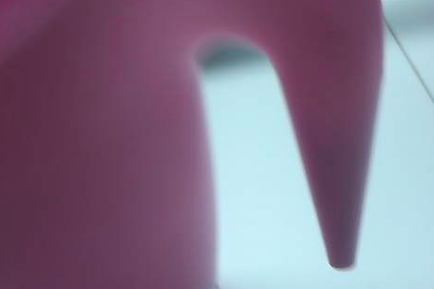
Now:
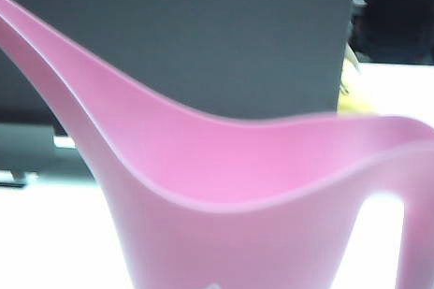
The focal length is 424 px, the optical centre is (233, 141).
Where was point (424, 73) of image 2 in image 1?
out of view
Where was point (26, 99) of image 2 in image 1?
out of view
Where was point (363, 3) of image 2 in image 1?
out of view
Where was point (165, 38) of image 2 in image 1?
out of view
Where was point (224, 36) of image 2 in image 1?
out of view
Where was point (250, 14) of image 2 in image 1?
out of view
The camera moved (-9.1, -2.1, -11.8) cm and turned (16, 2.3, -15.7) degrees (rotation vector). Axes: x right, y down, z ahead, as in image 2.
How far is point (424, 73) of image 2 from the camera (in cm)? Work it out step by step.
In image 1: out of view, so can't triangulate
Depth ≈ 121.4 cm
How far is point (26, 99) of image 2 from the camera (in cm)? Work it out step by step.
In image 1: out of view, so can't triangulate
Depth ≈ 65.2 cm
